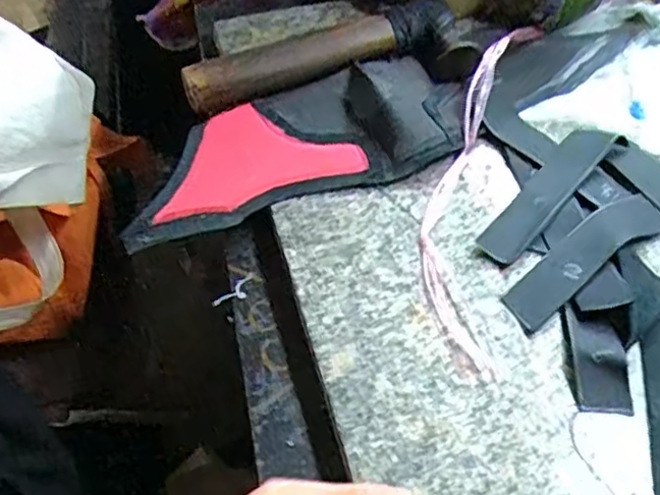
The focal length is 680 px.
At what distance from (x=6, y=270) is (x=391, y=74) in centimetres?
34.4

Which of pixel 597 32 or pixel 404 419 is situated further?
pixel 597 32

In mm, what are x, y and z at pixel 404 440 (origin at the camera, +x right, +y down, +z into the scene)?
(35, 90, 317)

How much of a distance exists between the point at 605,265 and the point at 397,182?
12.2 cm

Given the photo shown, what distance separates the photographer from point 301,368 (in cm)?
35.6

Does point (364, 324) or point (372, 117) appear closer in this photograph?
point (364, 324)

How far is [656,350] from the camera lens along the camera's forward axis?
0.333 metres

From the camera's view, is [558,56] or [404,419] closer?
[404,419]

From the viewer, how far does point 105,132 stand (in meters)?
0.669

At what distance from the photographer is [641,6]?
450 millimetres

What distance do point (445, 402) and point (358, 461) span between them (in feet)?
0.167

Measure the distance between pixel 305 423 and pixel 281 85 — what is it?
8.62 inches

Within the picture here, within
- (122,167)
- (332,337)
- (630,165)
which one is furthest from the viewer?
(122,167)

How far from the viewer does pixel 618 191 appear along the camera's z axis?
388 mm

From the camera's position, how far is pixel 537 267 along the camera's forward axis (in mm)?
364

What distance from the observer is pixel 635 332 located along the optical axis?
0.332 m

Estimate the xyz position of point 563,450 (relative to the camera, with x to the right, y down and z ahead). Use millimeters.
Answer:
(108, 94, 315)

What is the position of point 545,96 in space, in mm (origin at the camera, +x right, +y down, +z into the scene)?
(138, -97, 436)

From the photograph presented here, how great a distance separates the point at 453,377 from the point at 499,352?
0.090 feet

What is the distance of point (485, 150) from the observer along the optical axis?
0.413 m

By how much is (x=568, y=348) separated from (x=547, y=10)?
23.5 cm

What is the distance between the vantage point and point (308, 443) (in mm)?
335

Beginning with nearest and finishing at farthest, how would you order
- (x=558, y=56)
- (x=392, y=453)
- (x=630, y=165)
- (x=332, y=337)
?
1. (x=392, y=453)
2. (x=332, y=337)
3. (x=630, y=165)
4. (x=558, y=56)
